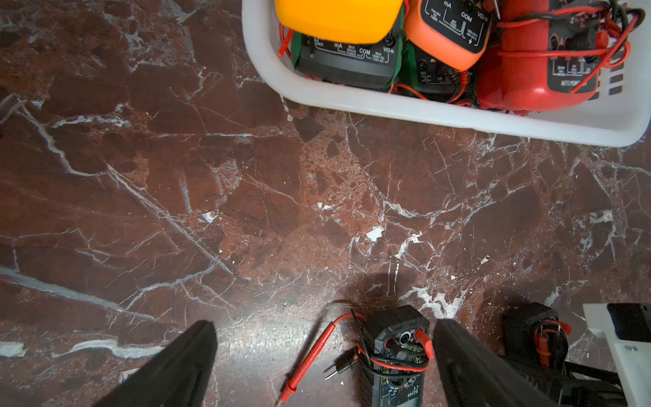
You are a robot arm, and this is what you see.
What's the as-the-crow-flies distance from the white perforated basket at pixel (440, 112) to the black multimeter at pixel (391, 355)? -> 0.200 meters.
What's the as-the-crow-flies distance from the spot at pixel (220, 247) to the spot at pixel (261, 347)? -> 0.104 meters.
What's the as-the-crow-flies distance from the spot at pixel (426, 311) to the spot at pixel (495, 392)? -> 0.240 meters.
